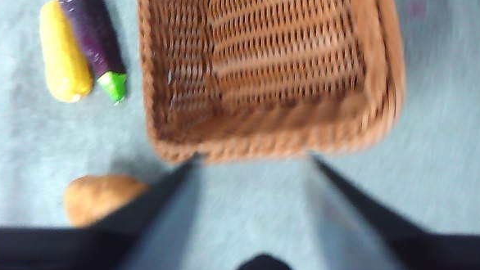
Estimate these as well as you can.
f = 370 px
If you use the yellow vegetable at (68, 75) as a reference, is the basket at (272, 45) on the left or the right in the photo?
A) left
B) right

B

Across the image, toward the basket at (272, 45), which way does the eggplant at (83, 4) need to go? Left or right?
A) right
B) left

A

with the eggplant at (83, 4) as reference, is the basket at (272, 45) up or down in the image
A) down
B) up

A

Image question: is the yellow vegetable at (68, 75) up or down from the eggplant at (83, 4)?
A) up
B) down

B

